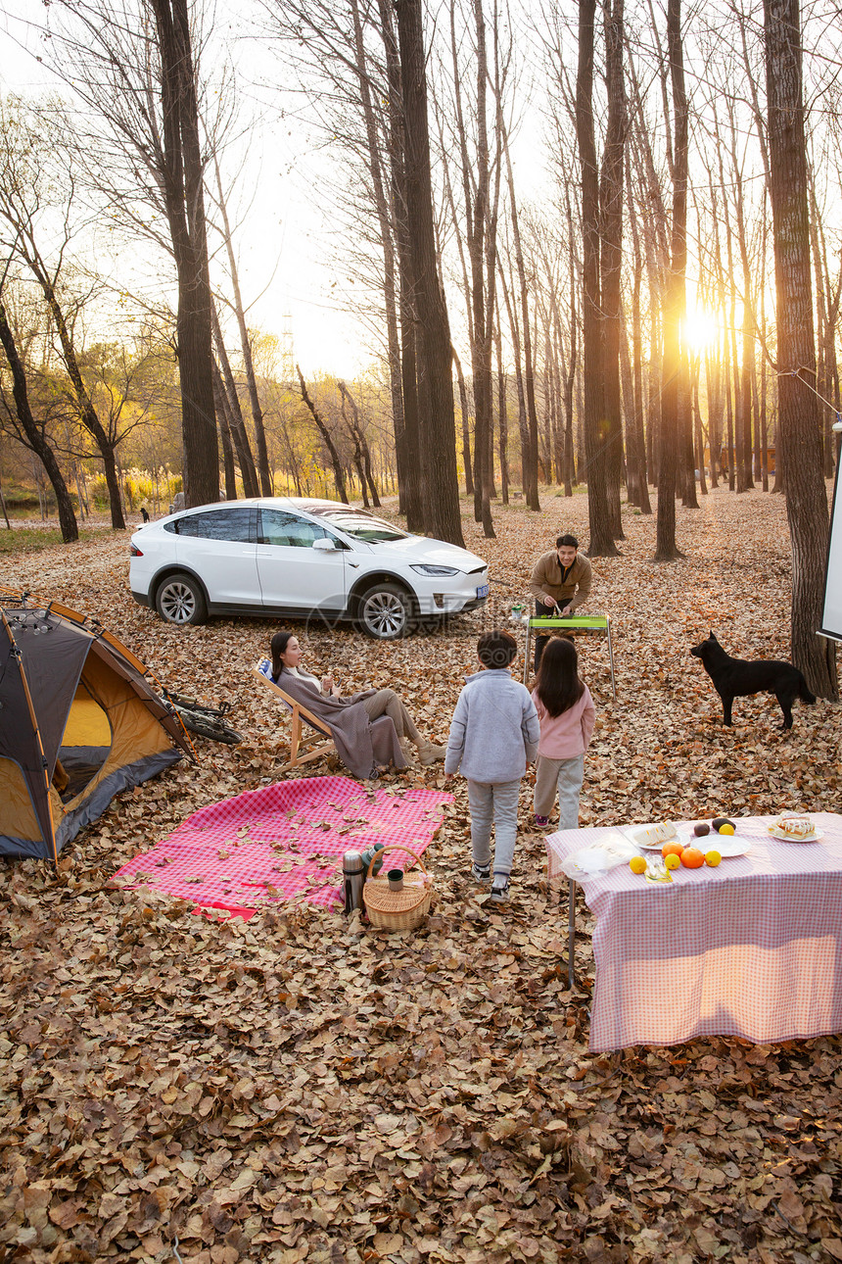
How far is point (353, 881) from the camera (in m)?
4.484
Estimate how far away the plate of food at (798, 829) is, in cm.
340.0
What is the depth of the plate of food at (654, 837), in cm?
342.2
